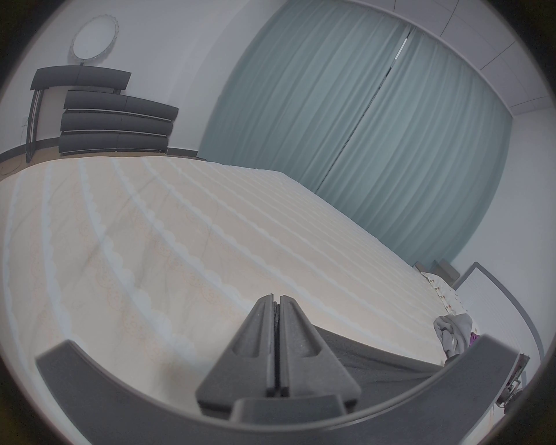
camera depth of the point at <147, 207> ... 19.0 centimeters
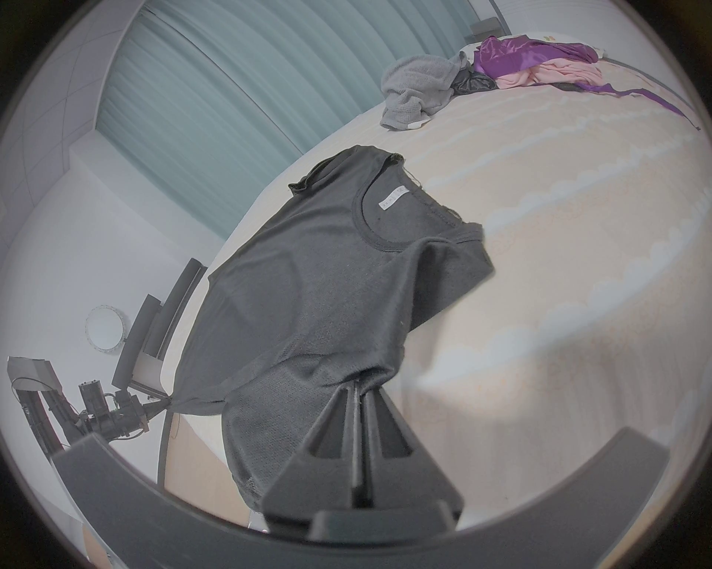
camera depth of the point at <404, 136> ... 27.6 centimeters
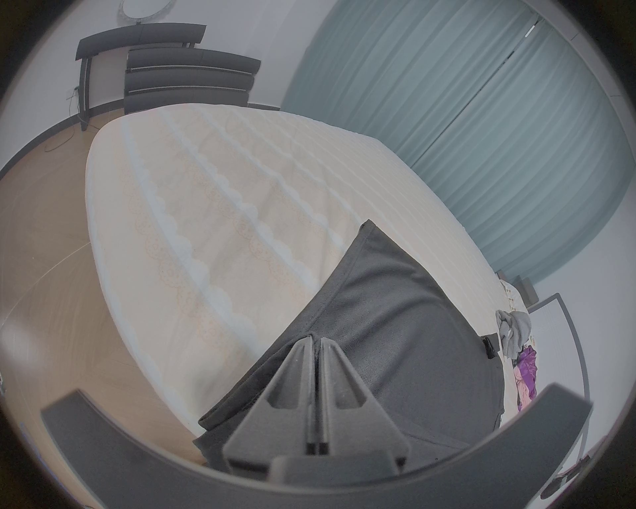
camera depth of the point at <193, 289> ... 11.4 centimeters
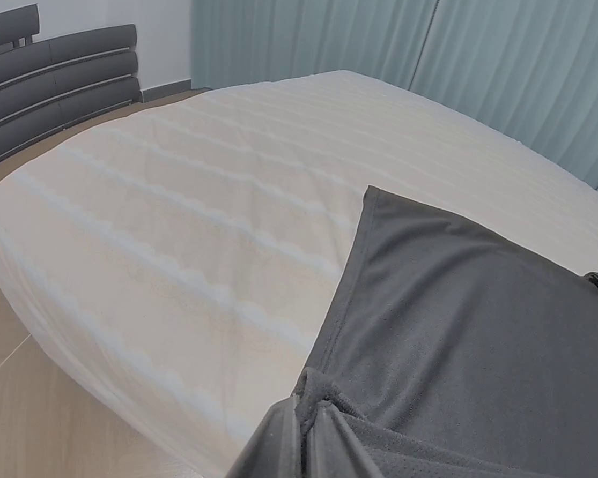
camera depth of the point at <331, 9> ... 132.9 centimeters
